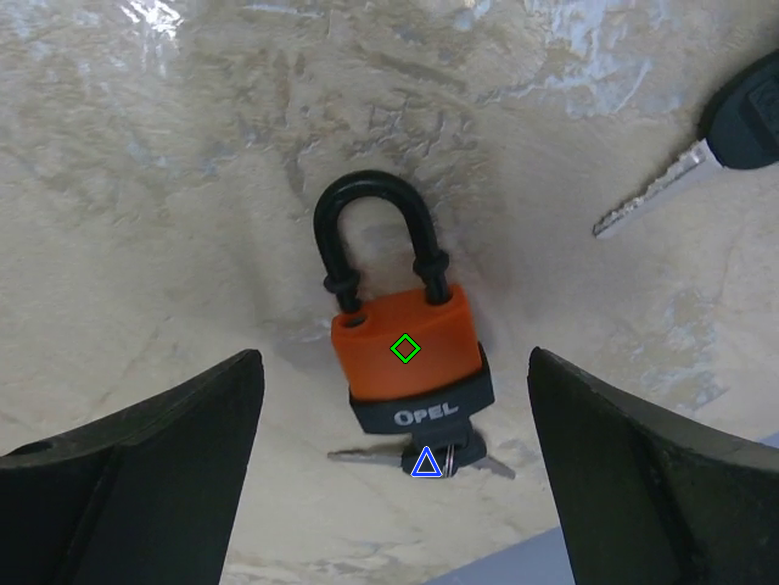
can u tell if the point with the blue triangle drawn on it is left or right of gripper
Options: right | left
right

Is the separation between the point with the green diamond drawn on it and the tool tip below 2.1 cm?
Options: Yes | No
Yes

